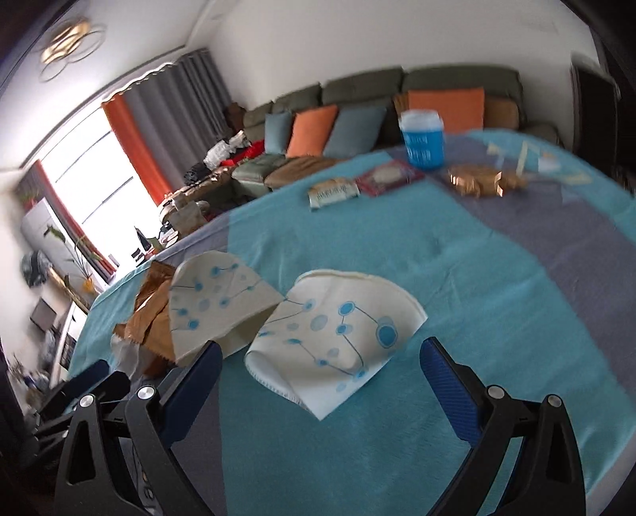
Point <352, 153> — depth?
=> 130.3 cm
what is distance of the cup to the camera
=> 11.5 cm
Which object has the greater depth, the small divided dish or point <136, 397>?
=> Small divided dish not visible
